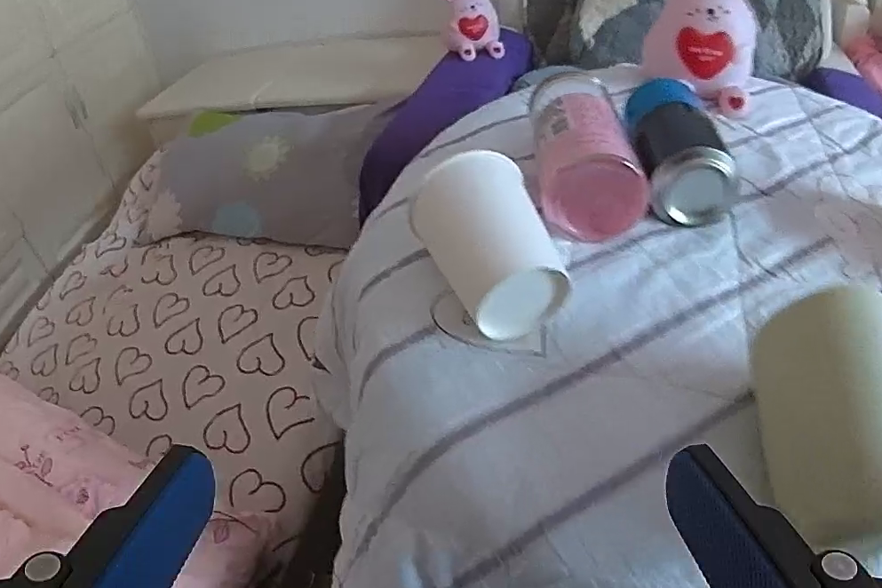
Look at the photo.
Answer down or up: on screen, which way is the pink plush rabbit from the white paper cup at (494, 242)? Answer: Up.
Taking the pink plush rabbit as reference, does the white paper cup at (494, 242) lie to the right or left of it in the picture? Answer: Left.
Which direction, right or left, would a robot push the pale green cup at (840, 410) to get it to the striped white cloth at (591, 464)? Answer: Left.
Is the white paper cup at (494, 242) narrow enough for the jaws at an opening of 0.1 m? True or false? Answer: True.
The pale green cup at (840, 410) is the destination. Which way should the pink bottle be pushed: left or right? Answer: Right.
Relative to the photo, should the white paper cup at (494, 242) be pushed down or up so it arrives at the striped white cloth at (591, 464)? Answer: Down.
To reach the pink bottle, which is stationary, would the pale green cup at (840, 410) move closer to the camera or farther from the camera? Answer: Farther.
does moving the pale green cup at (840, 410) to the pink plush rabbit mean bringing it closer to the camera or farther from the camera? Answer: Farther.
